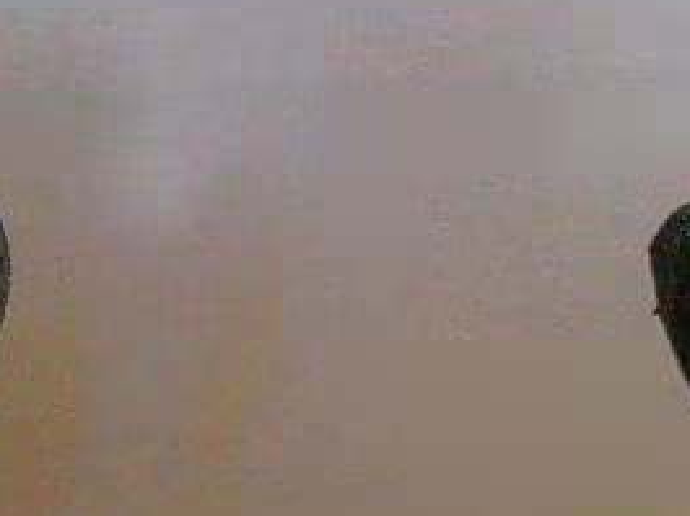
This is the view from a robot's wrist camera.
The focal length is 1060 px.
| the point at 382,66 range from camera | 28.5cm |
| spatial distance the point at 297,102 to the point at 149,16 | 4.8cm |
| the point at 382,66 → the point at 460,68 length | 2.1cm |
| the point at 297,102 distance from lens | 29.1cm |
| the point at 105,97 z-depth | 28.4cm |
| depth of the point at 460,68 | 28.7cm |
| the point at 543,125 distance from the point at 105,97 | 12.2cm |
| distance from camera to the point at 543,125 | 30.4cm |
